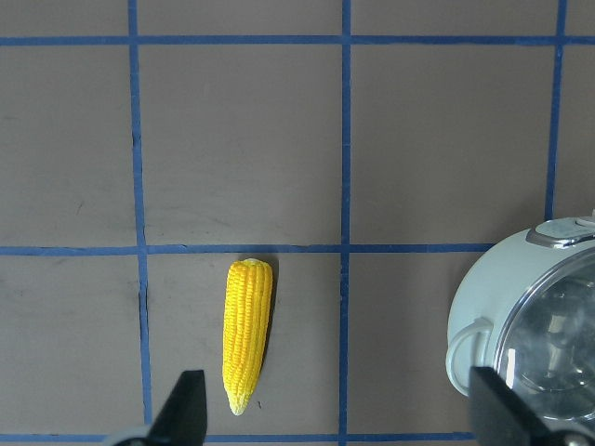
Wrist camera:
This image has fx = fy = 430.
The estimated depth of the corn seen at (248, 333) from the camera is 47.7 centimetres.
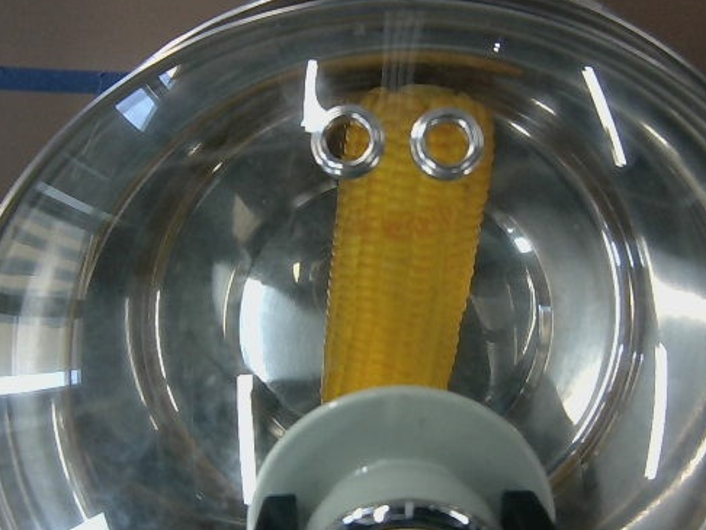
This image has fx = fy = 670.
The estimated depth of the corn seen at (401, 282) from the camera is 22.3 centimetres.
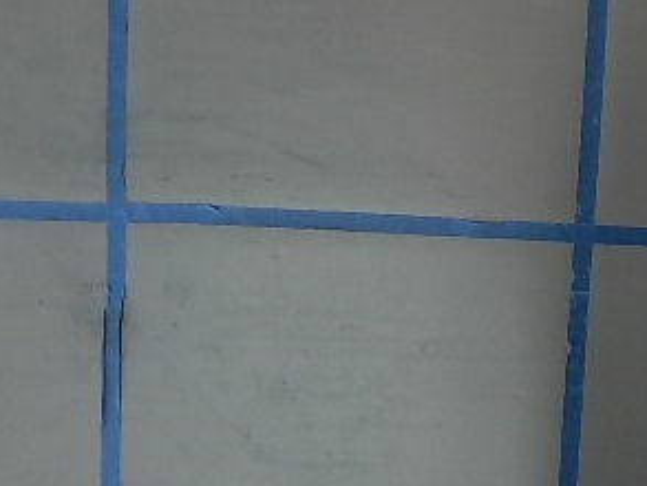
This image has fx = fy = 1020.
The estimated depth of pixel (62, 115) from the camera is 54.5 centimetres.
